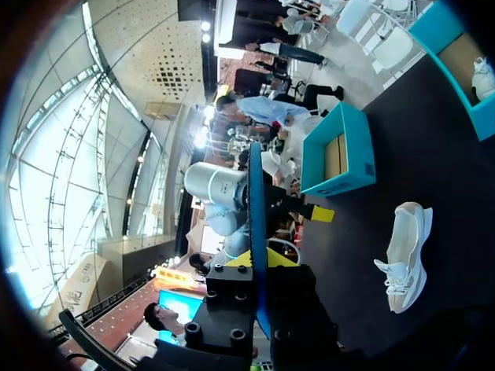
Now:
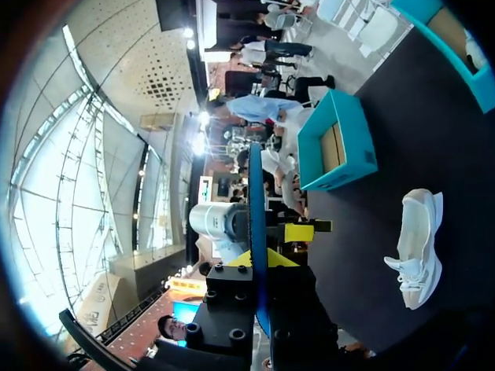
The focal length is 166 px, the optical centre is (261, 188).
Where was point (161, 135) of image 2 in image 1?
[165, 124]
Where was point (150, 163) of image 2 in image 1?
[150, 151]
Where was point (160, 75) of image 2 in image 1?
[171, 64]
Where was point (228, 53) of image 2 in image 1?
[242, 51]
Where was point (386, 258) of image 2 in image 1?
[375, 261]
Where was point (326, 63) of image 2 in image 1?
[338, 74]
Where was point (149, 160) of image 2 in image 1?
[150, 148]
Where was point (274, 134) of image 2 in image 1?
[277, 136]
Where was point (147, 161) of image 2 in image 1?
[147, 148]
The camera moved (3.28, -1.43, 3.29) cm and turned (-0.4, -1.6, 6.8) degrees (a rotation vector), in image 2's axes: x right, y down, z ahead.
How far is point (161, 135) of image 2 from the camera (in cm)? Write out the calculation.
In image 1: (165, 124)
Lens distortion: too large to triangulate
Estimated depth ≈ 553.7 cm
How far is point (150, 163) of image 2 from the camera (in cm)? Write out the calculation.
In image 1: (150, 151)
Lens distortion: too large to triangulate
Estimated depth ≈ 536.2 cm
